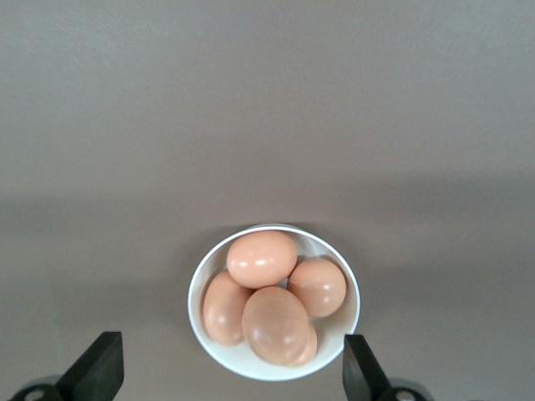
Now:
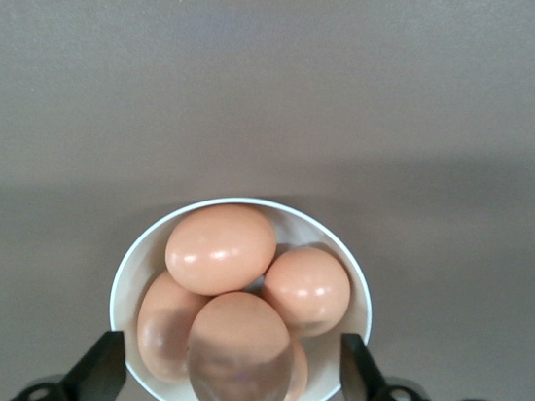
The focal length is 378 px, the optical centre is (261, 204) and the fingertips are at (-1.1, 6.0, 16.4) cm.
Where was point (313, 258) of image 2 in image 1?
[322, 266]
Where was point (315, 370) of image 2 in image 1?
[322, 341]
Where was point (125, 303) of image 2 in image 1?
[197, 292]
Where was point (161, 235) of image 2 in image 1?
[221, 248]
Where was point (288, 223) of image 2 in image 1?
[305, 242]
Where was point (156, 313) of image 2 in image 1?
[219, 300]
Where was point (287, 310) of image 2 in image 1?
[304, 299]
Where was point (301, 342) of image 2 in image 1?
[312, 322]
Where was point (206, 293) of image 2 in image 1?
[252, 287]
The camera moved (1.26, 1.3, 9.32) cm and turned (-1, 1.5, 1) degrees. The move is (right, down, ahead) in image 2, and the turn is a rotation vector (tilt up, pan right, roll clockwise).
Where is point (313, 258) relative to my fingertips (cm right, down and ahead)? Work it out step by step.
In image 1: (322, 266)
Lens distortion: small
Corrected for the turn = (322, 266) rotated by (1, -1.5, -1) degrees = (313, 258)
Shift in x = 313 - 313 = 0 px, too small to triangulate
Estimated depth ≈ 17.8 cm
Right of the camera = (x - centre x) · depth / focal length = (313 - 261) · 17.8 / 378 = 2.4 cm
Down from the camera = (y - centre y) · depth / focal length = (258 - 204) · 17.8 / 378 = 2.5 cm
From the fingertips = (right, down, depth) - fingertips = (2.4, 2.5, 17.8) - (-1.1, 6.0, 16.4) = (3.5, -3.5, 1.4) cm
Is that point where the fingertips would close? no
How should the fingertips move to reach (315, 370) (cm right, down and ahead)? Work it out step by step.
In image 1: (322, 341)
Lens distortion: small
Corrected for the turn = (322, 341) rotated by (1, -1.5, -1) degrees = (314, 332)
Shift in y = 332 - 370 = -38 px
Pixels from centre = 332 - 204 = 128 px
Depth = (focal length · move down - pixels from centre · move ahead) / shift = (378 · 1.3 - 128 · 9.32) / (-38) = (491.4 - 1192.96) / (-38) = -701.56 / (-38) = 18.5 cm
Right of the camera = (x - centre x) · depth / focal length = (315 - 261) · 18.5 / 378 = 2.6 cm
Down from the camera = (y - centre y) · depth / focal length = (370 - 204) · 18.5 / 378 = 8.1 cm
From the fingertips = (right, down, depth) - fingertips = (2.6, 8.1, 18.5) - (-1.1, 6.0, 16.4) = (3.7, 2.1, 2.1) cm
Is that point where the fingertips would close? no
